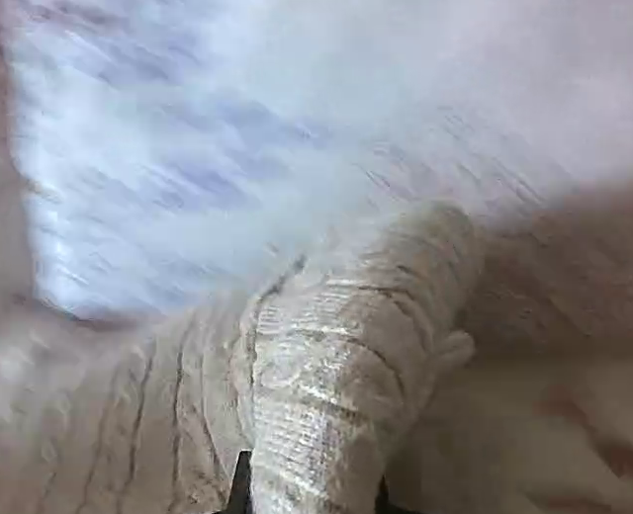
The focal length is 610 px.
1. Can you tell me which is farther away, pixel 631,398 or pixel 30,231?
pixel 30,231
2. Can you tell me whether pixel 592,351 or pixel 628,212 is closer to the camera?
pixel 628,212
3. Does pixel 123,156 lie farther from the camera than pixel 518,214?
Yes
4. How far is pixel 507,464 to pixel 631,398, in cm?
6.3
5. Camera-to-pixel 507,464 range, in cm?
21.9
